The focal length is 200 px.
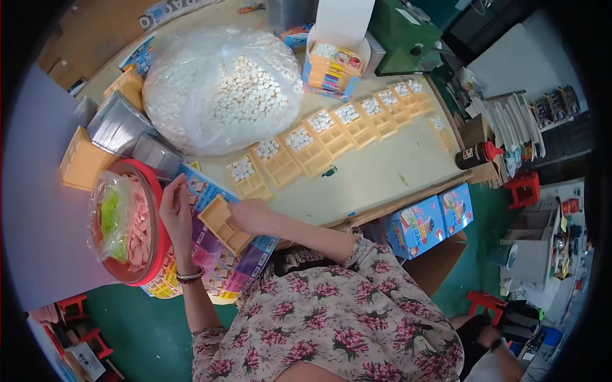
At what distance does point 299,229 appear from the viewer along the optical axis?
36.0 centimetres

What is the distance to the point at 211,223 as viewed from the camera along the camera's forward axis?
0.428 meters

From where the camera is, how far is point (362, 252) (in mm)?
346

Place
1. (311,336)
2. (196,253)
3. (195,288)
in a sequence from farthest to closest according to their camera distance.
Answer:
(196,253), (195,288), (311,336)

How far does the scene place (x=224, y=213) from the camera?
0.437 m

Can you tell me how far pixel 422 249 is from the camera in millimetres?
479

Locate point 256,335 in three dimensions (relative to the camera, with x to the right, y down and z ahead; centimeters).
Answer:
(-6.3, 19.3, 21.9)

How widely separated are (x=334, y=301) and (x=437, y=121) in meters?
0.668

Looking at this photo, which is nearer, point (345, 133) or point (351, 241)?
point (351, 241)

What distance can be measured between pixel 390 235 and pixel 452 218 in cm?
23.1

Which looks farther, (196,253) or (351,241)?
(196,253)

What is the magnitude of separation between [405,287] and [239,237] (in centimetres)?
35.5

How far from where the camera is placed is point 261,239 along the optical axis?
18.37 inches

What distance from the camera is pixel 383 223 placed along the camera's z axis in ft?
1.899

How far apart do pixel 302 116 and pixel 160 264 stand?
20.92 inches

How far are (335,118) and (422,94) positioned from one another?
0.385m

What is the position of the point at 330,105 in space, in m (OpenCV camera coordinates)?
(0.085, -0.270, 0.523)

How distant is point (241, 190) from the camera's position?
18.83 inches

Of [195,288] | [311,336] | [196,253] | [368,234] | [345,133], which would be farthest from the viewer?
[368,234]

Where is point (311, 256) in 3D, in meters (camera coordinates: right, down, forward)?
(0.024, 0.143, 0.462)

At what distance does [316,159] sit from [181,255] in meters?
0.383

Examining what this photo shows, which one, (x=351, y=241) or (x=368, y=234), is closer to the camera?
(x=351, y=241)

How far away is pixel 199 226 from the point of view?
459 millimetres
